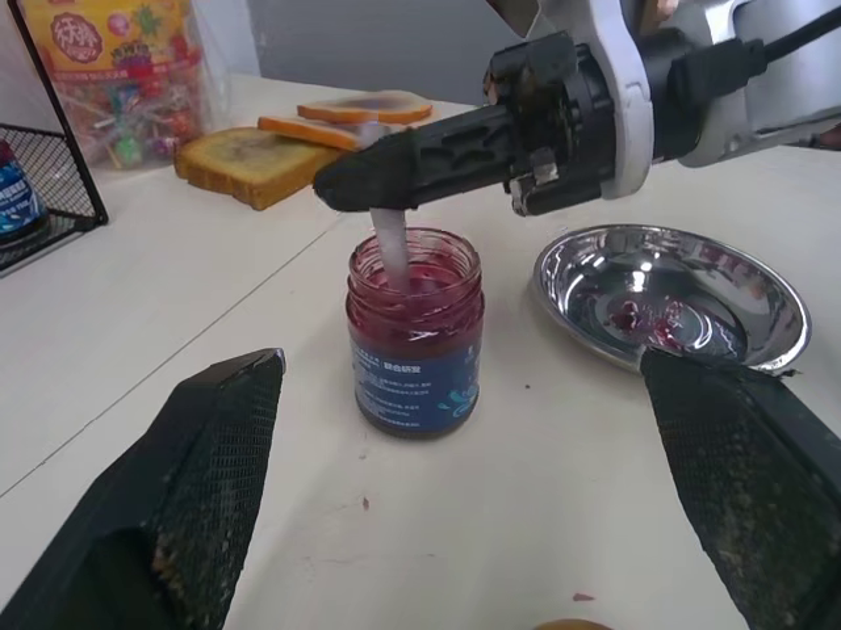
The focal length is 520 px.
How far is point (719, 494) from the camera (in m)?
0.076
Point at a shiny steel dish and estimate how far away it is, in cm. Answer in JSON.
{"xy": [683, 309], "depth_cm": 30.0}
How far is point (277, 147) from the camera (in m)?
0.478
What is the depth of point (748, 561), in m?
0.070
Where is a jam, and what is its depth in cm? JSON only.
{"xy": [414, 328], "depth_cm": 19.6}
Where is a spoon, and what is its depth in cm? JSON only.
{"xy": [390, 242], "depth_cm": 19.5}
